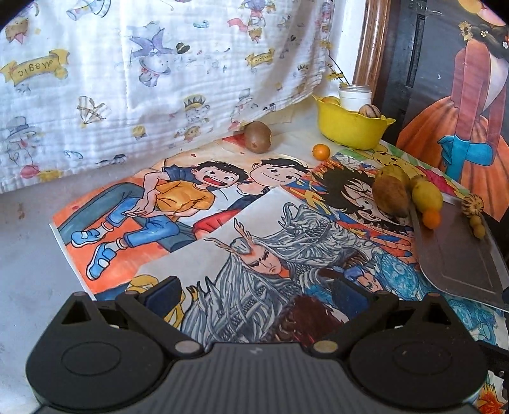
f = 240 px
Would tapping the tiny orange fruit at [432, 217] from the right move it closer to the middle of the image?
yes
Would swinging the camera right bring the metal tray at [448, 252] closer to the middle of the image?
yes
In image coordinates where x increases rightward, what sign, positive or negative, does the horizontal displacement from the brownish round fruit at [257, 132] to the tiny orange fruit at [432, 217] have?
positive
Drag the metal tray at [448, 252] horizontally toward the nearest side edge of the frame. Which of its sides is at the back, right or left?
left
